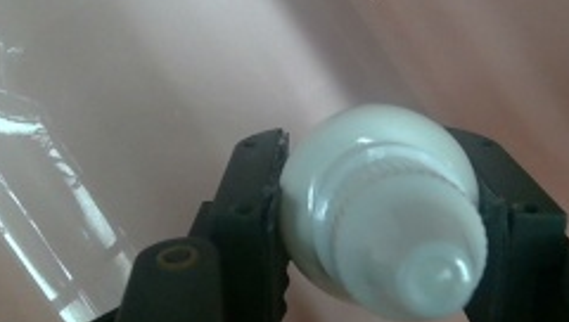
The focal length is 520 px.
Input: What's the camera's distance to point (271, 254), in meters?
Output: The depth is 0.079 meters.
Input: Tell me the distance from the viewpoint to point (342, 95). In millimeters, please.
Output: It's 176 millimeters away.
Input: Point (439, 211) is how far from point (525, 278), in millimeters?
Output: Roughly 19 millimeters.
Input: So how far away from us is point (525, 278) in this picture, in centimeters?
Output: It's 7.7 centimeters away.
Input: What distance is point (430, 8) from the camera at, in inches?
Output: 6.5 inches, roughly.
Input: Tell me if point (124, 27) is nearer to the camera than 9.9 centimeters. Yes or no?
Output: No
